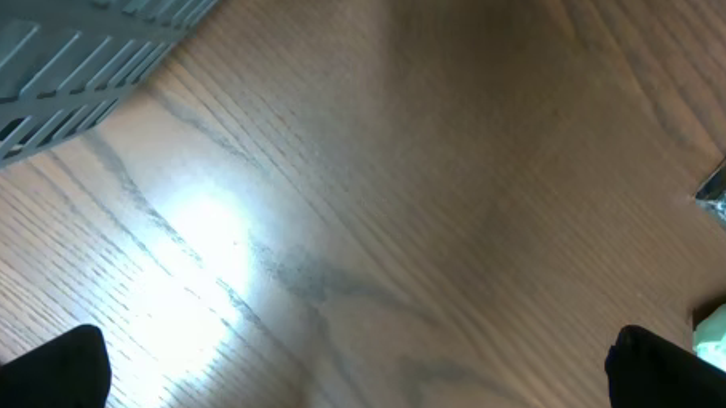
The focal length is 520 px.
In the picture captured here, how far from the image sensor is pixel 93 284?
315 mm

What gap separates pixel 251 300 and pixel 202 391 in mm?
69

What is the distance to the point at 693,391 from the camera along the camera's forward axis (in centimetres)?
7.5

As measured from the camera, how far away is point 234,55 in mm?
291

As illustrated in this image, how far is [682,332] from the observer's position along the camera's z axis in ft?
1.130

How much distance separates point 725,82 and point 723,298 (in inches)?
5.45

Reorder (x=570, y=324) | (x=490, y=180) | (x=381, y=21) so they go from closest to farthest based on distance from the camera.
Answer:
(x=381, y=21) < (x=490, y=180) < (x=570, y=324)

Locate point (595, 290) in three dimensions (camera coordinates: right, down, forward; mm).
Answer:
(148, 55, 335)

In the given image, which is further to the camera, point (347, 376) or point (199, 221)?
point (347, 376)

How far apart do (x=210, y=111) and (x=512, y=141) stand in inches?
7.07

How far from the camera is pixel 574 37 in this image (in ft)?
0.985

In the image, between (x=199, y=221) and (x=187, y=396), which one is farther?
(x=187, y=396)

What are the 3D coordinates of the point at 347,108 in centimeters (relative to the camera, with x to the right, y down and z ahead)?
(-0.9, -5.6, 30.2)

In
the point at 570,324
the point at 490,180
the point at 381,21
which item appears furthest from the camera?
the point at 570,324

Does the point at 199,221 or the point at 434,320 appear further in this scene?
the point at 434,320

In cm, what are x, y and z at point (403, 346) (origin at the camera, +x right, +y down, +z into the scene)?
(2.6, 9.0, 33.5)

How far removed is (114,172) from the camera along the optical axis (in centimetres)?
30.1

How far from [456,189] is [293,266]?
11.0 centimetres

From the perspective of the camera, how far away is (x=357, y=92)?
0.300 metres

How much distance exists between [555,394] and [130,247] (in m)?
0.287

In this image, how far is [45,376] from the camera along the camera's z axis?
78 millimetres

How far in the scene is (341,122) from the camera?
0.303 m

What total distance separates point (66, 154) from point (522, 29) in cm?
27.5
